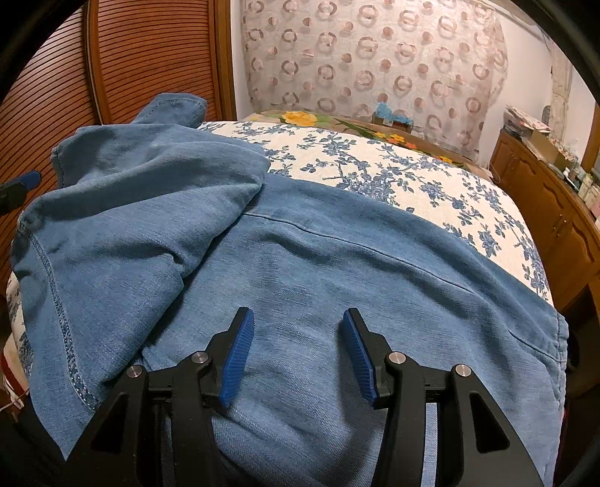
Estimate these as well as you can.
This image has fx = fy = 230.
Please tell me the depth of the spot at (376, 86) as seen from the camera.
139.2 cm.
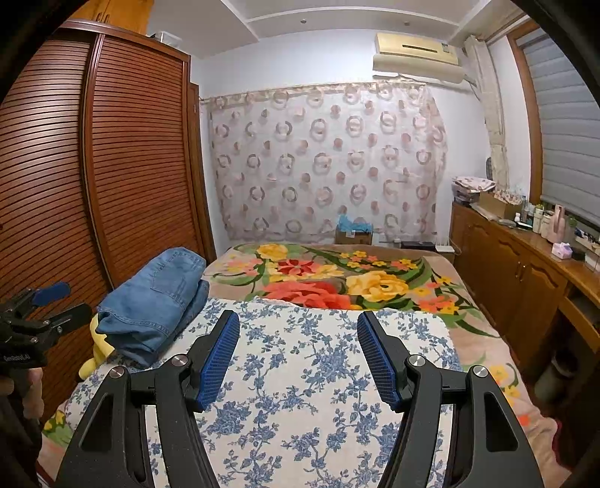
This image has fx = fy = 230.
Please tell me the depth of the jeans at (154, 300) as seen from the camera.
38.5 cm.
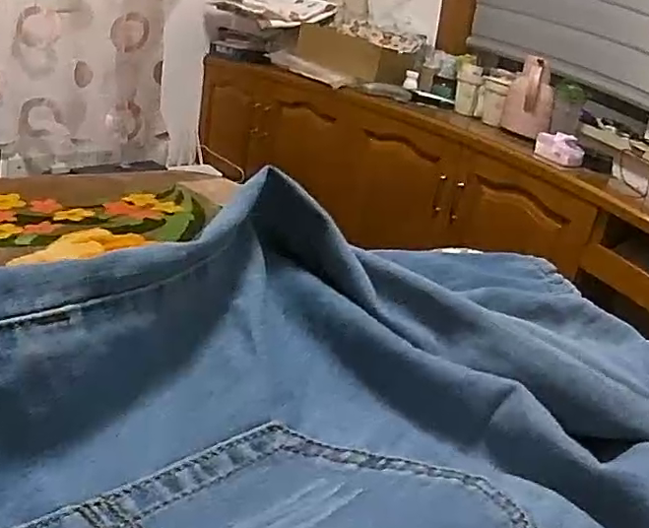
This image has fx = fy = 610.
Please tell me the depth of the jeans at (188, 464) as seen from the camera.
15.8 cm.
